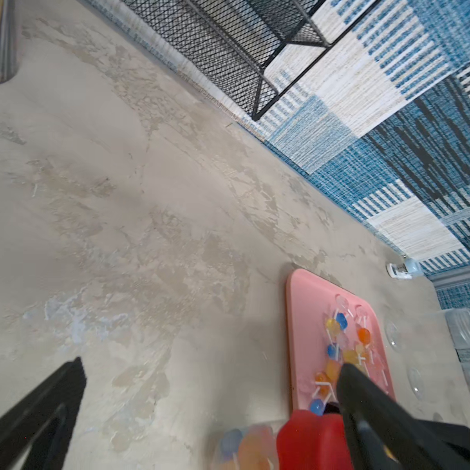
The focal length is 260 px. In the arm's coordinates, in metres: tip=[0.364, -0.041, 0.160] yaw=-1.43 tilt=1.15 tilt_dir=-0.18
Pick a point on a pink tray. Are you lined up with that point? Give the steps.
Pink tray: at (311, 292)
Where the gripper would land, going straight down: (99, 395)
Offset right in the image ≈ 0.269 m
Offset up in the image ≈ 0.123 m
Image right, in the arm's axes = (cos(yaw), sin(yaw)) = (cos(-1.43), sin(-1.43)) = (0.140, -0.990)
Image up, in the arm's axes = (-sin(yaw), cos(yaw)) = (0.990, 0.140)
Move = offset right × image right + offset up × image up = 0.269 × (0.140, -0.990) + 0.123 × (0.990, 0.140) = (0.159, -0.249) m
Goal = tip + move = (0.364, -0.041) + (0.159, -0.249) = (0.523, -0.290) m
Distance to move = √(0.159² + (-0.249)²) = 0.295 m
Lined up (within 0.02 m)? 0.295 ≥ 0.02, so no
